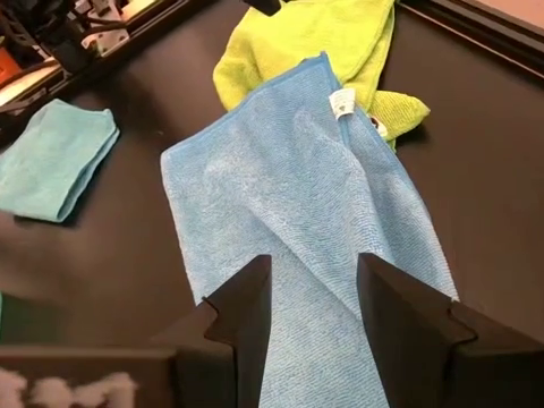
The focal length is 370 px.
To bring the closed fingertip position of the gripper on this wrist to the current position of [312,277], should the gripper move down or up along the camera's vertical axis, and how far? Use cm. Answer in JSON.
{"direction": "down", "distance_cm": 3.2}

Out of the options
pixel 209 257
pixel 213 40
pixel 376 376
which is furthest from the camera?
pixel 213 40

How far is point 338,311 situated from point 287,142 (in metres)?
0.141

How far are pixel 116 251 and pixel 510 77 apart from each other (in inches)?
14.85

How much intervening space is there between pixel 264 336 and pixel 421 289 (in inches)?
1.49

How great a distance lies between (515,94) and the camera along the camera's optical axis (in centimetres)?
28.4

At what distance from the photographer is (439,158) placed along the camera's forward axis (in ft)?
0.912

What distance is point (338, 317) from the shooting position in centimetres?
23.8

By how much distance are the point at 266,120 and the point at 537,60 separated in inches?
8.64

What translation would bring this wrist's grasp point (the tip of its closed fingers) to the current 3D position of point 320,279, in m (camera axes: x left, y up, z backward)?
(-0.020, -0.031, -0.136)

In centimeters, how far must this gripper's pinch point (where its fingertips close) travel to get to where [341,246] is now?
14.2

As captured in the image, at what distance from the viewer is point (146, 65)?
0.520 m

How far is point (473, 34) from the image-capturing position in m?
0.326

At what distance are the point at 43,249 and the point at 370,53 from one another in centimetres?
39.1

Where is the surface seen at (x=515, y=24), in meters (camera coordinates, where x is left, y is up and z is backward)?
(-0.199, 0.147, -0.296)

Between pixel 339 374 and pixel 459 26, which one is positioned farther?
pixel 459 26

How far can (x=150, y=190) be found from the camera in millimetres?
378

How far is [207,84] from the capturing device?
44.1 centimetres

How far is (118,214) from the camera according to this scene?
376 millimetres

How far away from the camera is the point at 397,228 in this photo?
24.8cm

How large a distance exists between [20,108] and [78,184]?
223 millimetres

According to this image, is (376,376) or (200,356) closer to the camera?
(200,356)

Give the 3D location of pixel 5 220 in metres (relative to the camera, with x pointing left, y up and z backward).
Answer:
(0.324, -0.020, -0.446)

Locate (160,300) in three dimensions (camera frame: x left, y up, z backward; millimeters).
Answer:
(91, -79, -301)

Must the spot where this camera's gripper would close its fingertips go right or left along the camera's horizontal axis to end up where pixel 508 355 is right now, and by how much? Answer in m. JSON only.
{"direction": "right", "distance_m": 0.018}

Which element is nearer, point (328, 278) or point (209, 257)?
point (328, 278)

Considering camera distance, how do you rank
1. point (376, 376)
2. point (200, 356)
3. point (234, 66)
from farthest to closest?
point (234, 66), point (376, 376), point (200, 356)
